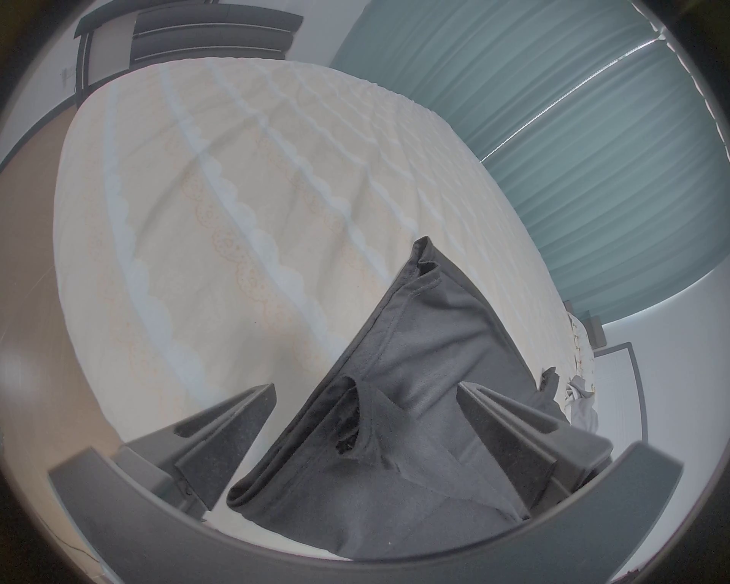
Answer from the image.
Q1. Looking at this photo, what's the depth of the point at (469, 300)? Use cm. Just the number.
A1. 21.5

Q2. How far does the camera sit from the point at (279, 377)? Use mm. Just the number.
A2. 100

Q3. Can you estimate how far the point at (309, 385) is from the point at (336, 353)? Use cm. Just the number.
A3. 2.7

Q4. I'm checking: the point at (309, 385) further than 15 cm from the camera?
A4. Nope

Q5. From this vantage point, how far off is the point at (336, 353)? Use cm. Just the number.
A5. 12.5

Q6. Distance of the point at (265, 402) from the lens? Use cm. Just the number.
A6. 8.2

